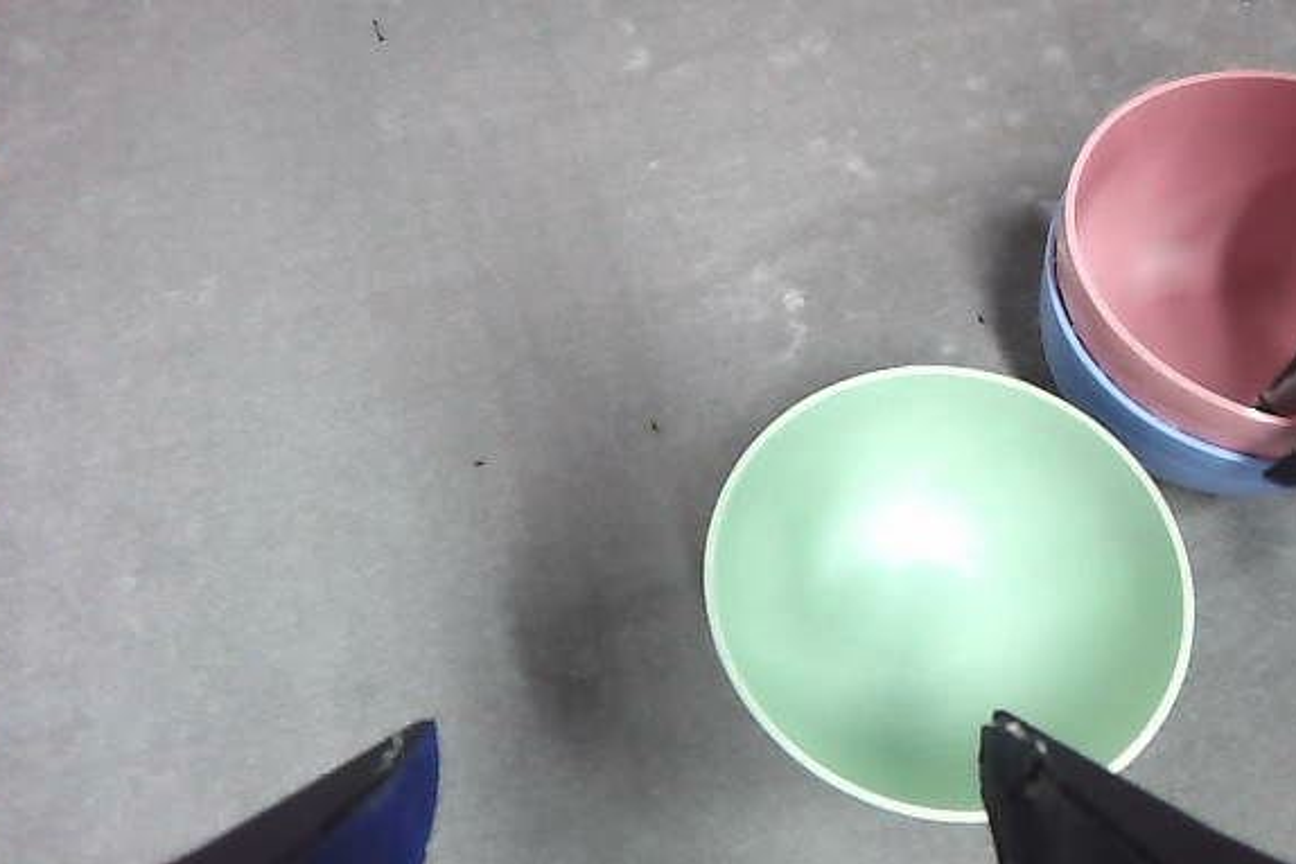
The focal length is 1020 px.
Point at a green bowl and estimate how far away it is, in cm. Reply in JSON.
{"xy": [938, 551], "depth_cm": 39.0}
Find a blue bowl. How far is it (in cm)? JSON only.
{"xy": [1184, 461], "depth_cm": 35.0}
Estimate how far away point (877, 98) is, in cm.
49.2
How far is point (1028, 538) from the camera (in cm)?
37.1
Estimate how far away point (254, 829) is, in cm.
10.0
